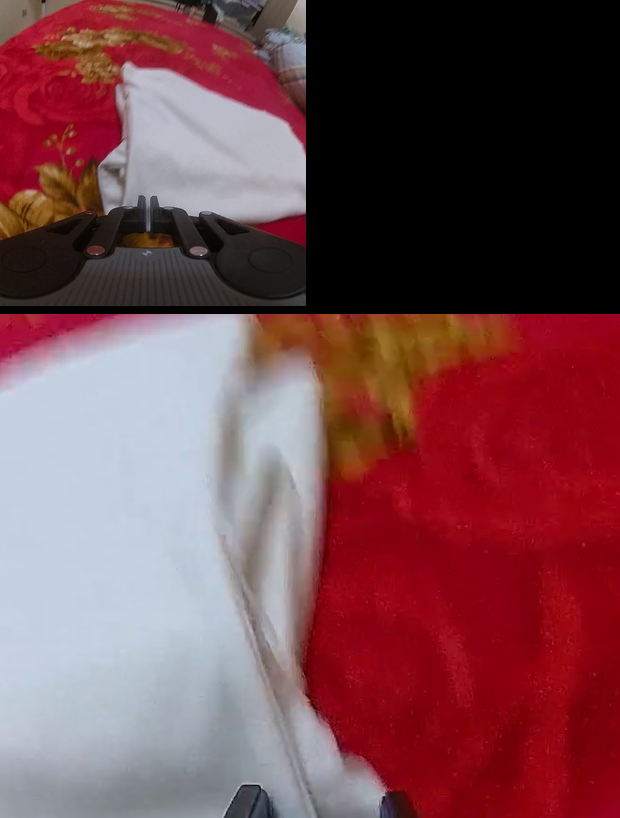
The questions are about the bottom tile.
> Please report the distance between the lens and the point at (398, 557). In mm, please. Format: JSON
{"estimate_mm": 236}
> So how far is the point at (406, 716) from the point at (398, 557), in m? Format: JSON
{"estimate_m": 0.059}
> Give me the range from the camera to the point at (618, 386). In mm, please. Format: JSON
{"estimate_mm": 281}
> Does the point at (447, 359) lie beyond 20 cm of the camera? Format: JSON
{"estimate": true}
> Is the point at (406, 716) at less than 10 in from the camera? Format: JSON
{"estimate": true}
